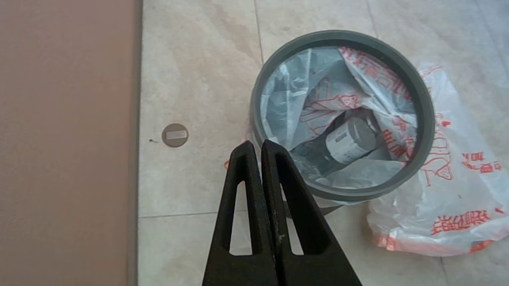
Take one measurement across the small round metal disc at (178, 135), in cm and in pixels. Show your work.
Real span ≈ 5.9 cm
Endpoints: (161, 135), (188, 135)
Apparent span = 188 - 161 = 27 px
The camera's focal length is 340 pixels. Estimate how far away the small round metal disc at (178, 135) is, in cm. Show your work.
Depth = focal length · real span / apparent span = 340 · 5.9 / 27 = 74.3 cm
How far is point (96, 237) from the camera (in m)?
0.50
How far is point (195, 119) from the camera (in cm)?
78.6
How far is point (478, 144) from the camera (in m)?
0.72
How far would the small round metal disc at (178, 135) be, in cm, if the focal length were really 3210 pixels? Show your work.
Depth = focal length · real span / apparent span = 3210 · 5.9 / 27 = 701.4 cm
